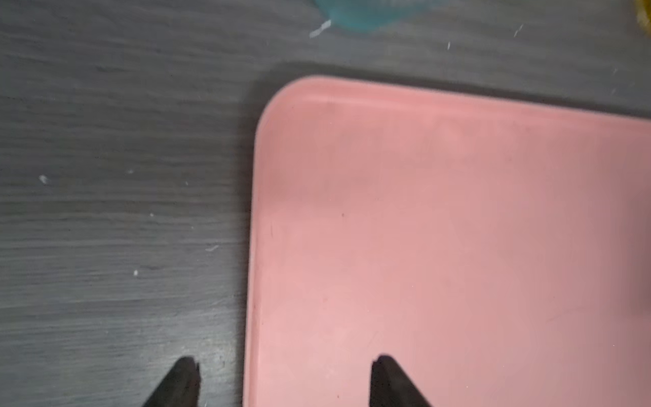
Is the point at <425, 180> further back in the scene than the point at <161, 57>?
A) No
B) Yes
B
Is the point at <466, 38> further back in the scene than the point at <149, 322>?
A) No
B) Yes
B
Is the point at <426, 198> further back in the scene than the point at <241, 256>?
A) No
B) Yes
B
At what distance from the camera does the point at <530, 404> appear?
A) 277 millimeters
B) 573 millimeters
A
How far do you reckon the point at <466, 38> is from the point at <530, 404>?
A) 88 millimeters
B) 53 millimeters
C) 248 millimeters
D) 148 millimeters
C
